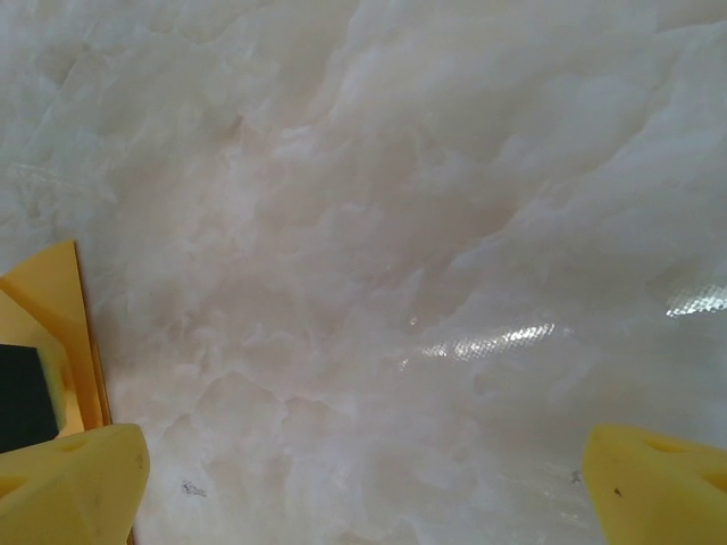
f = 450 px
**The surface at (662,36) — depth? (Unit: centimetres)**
The depth is 12.3 centimetres.

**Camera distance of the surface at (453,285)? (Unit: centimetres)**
That's 14.3 centimetres.

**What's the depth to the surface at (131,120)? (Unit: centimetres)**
About 22.0 centimetres from the camera.

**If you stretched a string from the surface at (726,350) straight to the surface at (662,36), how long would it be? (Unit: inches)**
Just about 3.4 inches.

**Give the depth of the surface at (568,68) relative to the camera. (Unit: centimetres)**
Approximately 13.3 centimetres.

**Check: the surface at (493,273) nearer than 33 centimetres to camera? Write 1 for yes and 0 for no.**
1

